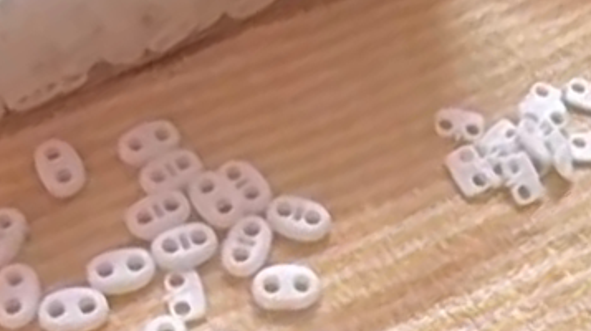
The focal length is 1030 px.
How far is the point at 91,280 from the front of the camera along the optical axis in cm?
33.9

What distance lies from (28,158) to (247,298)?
0.306ft

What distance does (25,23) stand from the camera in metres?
0.33

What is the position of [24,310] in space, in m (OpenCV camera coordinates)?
(-0.089, 0.047, 0.333)

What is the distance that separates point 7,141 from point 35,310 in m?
0.07

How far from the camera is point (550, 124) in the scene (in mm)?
381

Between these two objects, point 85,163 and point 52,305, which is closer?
point 52,305

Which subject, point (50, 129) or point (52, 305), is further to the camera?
point (50, 129)

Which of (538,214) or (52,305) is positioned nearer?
(52,305)

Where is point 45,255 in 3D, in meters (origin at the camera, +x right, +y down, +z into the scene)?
(-0.084, 0.031, 0.346)

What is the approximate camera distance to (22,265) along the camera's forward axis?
34.3 centimetres

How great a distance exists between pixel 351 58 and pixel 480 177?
72 millimetres

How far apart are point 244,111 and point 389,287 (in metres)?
0.09

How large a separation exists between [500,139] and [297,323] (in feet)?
0.34

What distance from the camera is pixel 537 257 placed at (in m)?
0.36

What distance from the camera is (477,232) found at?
36.1 centimetres

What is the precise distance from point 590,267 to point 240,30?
15.9 centimetres

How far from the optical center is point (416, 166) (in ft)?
1.23

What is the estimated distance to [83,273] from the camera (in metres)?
0.34

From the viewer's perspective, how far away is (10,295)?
0.34 meters

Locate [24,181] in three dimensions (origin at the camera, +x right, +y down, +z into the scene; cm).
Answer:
(-9.5, 0.6, 36.0)
